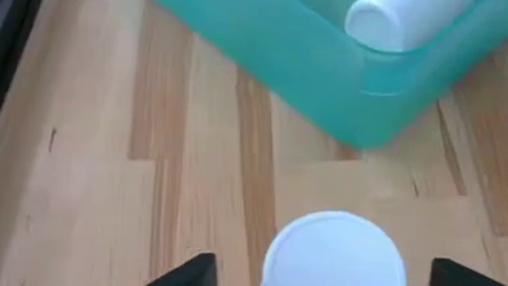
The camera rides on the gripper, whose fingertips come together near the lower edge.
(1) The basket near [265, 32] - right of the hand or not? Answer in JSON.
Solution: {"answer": false}
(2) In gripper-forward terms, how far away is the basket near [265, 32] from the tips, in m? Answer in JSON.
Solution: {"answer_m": 0.111}
